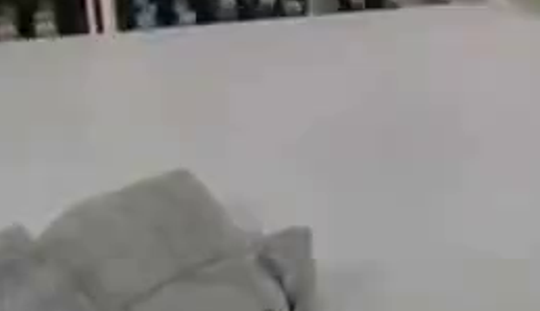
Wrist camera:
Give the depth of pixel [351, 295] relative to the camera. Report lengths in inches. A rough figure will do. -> About 11 in
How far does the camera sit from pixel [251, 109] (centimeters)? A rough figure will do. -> About 44 cm
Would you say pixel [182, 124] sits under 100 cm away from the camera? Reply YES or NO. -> YES
